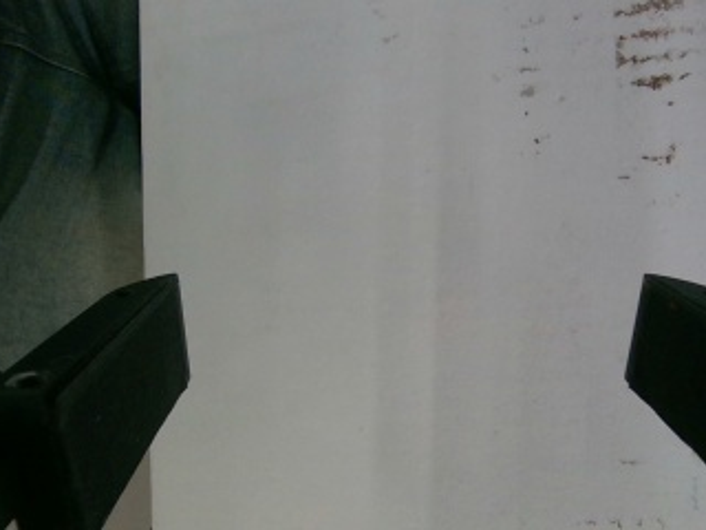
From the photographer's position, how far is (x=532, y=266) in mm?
215

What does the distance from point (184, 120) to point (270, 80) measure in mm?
46

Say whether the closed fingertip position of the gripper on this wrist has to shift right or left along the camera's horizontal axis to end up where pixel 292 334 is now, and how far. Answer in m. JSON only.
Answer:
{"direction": "left", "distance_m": 0.039}

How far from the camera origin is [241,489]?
23.0 centimetres

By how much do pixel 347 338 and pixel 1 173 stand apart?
28.4 centimetres

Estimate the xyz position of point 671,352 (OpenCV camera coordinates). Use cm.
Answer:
(5.6, 1.5, 8.3)

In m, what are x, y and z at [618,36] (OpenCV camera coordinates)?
(0.119, -0.102, 0.211)

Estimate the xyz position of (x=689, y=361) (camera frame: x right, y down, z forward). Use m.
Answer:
(0.057, 0.016, 0.079)

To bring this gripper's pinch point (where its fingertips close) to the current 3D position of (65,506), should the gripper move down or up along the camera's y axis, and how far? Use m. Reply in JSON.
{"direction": "down", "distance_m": 0.025}

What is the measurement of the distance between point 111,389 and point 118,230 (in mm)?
306

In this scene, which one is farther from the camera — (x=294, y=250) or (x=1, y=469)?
(x=294, y=250)

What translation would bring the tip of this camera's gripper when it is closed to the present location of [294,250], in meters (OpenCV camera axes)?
(-0.038, -0.013, 0.115)

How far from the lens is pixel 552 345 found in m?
0.214

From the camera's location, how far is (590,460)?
0.212 meters

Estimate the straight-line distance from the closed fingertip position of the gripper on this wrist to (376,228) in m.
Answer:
0.113

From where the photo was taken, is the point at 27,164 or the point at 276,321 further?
the point at 27,164

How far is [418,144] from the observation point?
22.1 cm

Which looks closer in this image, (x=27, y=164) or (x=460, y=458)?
(x=460, y=458)

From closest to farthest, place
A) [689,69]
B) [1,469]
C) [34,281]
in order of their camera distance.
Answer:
1. [1,469]
2. [689,69]
3. [34,281]

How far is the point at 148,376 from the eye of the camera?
0.082m

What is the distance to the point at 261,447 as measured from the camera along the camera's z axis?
0.751 ft

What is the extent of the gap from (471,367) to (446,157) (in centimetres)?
9.7

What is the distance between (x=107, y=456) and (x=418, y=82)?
19.9cm

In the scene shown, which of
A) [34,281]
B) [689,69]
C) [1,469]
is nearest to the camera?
[1,469]

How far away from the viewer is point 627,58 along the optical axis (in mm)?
210

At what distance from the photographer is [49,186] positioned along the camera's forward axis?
35.0 centimetres
